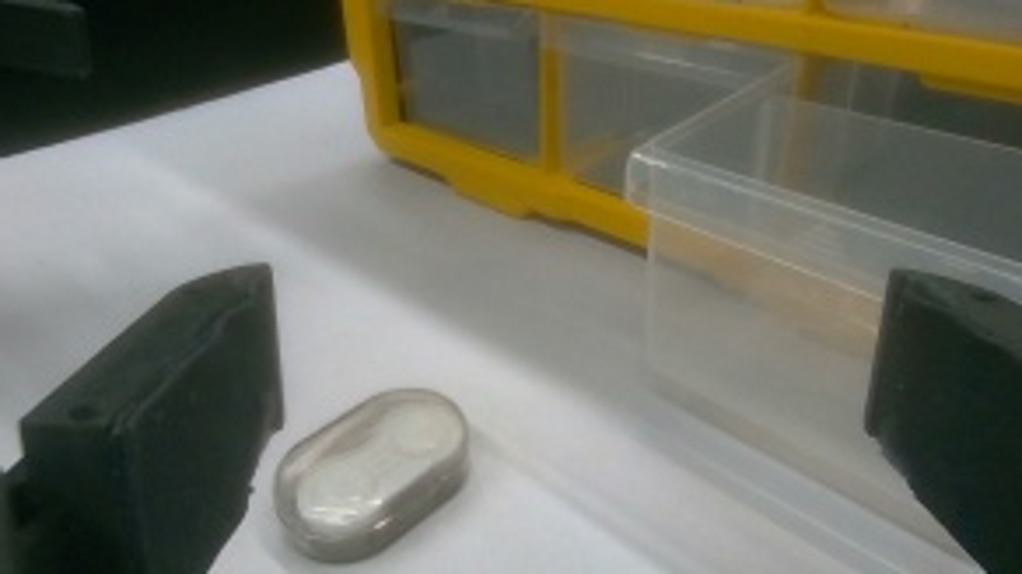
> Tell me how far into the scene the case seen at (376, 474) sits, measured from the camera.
9 inches
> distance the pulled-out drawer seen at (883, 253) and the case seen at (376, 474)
6 inches
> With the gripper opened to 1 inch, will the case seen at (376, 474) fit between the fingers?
No
